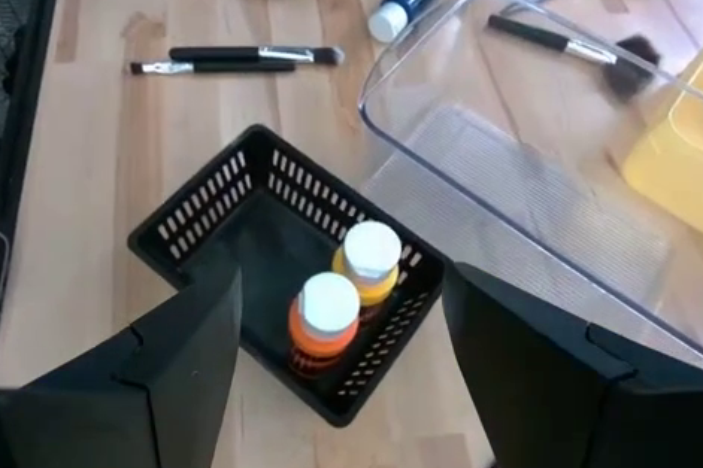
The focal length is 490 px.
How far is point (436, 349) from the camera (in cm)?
30.8
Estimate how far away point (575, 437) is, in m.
0.064
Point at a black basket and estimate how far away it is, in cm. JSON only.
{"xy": [206, 210], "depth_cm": 31.3}
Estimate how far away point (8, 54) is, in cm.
102.1
